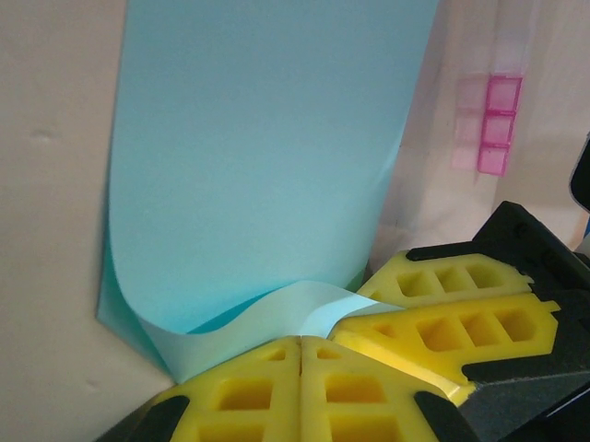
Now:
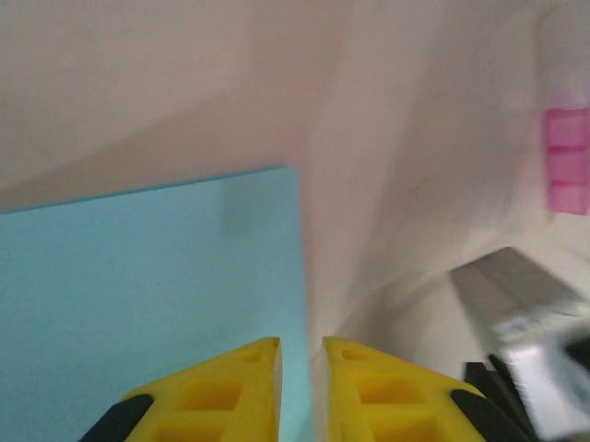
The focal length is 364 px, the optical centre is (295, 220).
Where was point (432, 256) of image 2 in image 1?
[435, 144]
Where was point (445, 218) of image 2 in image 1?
[446, 115]
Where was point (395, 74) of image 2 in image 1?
out of view
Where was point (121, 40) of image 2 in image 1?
out of view
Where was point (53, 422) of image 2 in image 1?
[224, 34]
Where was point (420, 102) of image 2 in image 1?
out of view
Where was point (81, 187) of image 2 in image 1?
out of view
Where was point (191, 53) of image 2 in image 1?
out of view
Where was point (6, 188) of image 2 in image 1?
out of view
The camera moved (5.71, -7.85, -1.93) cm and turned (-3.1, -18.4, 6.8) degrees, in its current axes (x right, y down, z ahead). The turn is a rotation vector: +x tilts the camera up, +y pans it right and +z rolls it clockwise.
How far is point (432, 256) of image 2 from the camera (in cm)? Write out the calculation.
Match in image 1: (435, 144)
Lens distortion: small
Corrected for the turn = (435, 144) rotated by (3.1, 18.4, -6.8) degrees = (583, 77)
Parallax in y = 77 - 256 = -179 px
Pixels from centre = 77 - 220 = -143 px
Depth = (focal length × move down - pixels from centre × move ahead) / parallax = (364 × (-7.85) - (-143) × (-1.93)) / (-179) = (-2857.4 - 275.99) / (-179) = -3133.39 / (-179) = 17.5 cm
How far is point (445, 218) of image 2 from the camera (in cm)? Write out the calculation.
Match in image 1: (446, 115)
Lens distortion: small
Corrected for the turn = (446, 115) rotated by (3.1, 18.4, -6.8) degrees = (596, 38)
Parallax in y = 38 - 218 = -180 px
Pixels from centre = 38 - 220 = -182 px
Depth = (focal length × move down - pixels from centre × move ahead) / parallax = (364 × (-7.85) - (-182) × (-1.93)) / (-180) = (-2857.4 - 351.26) / (-180) = -3208.66 / (-180) = 17.8 cm
